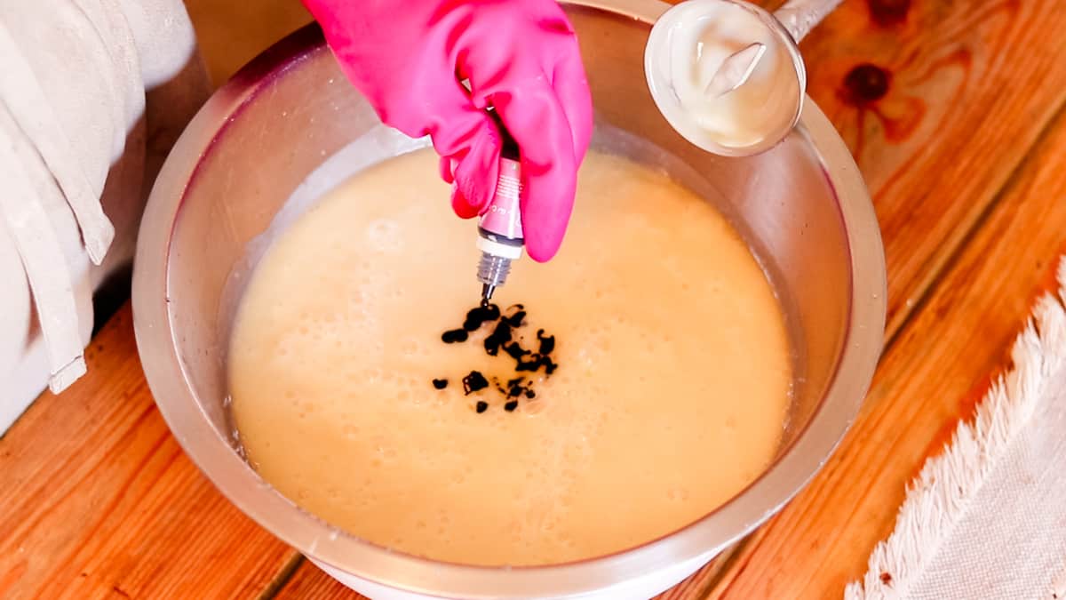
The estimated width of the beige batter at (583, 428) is 29 cm.
